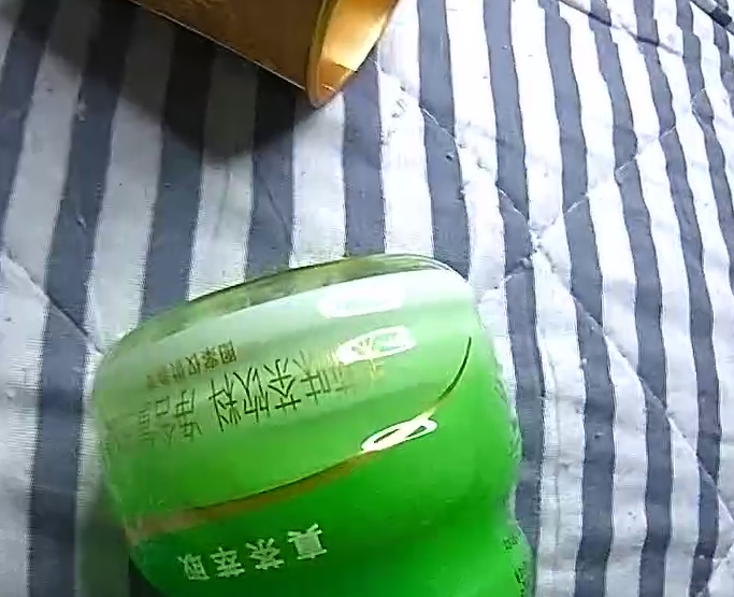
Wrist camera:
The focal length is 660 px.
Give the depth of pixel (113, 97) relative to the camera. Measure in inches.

About 5.1 in.

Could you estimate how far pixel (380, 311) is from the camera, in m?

0.076 m from the camera.

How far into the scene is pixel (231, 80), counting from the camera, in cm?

Depth: 13.9 cm.

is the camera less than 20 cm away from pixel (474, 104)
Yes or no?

Yes.

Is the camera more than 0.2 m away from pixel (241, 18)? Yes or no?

No.

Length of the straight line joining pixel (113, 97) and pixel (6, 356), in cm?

About 5.8 cm, straight-line.

